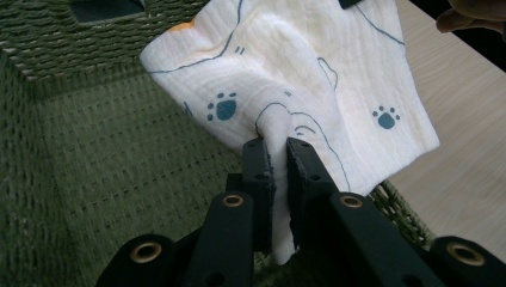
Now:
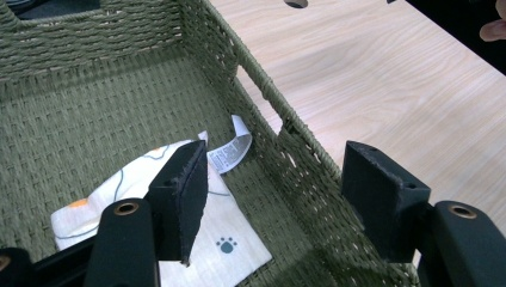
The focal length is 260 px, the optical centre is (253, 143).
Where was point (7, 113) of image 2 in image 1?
[64, 102]
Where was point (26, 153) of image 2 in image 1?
[83, 138]
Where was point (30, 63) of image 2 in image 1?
[82, 60]
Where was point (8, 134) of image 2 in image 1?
[67, 121]
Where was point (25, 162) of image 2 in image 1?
[83, 144]
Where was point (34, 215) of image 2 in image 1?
[93, 189]
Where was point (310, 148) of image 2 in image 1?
hidden
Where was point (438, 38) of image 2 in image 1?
[443, 39]
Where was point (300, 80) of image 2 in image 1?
hidden
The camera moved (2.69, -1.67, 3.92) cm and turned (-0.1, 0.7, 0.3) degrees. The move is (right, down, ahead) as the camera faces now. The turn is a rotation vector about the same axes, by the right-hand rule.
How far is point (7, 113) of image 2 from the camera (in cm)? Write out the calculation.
Match in image 1: (64, 102)
Lens distortion: small
With the camera's turn undone = (64, 102) rotated by (0.1, -0.7, -0.3) degrees = (59, 102)
Disparity in x = 59 - 7 = 52 px
Pixels from centre = 59 - 253 = -194 px
Depth = (focal length × move right - pixels from centre × move ahead) / disparity = (260 × 2.69 - (-194) × 3.92) / 52 = (699.4 - (-760.48)) / 52 = 1459.88 / 52 = 28.1 cm
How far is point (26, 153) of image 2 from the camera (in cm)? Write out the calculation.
Match in image 1: (83, 138)
Lens distortion: small
With the camera's turn undone = (83, 138) rotated by (0.1, -0.7, -0.3) degrees = (78, 138)
Disparity in x = 78 - 26 = 52 px
Pixels from centre = 78 - 253 = -175 px
Depth = (focal length × move right - pixels from centre × move ahead) / disparity = (260 × 2.69 - (-175) × 3.92) / 52 = (699.4 - (-686)) / 52 = 1385.4 / 52 = 26.6 cm
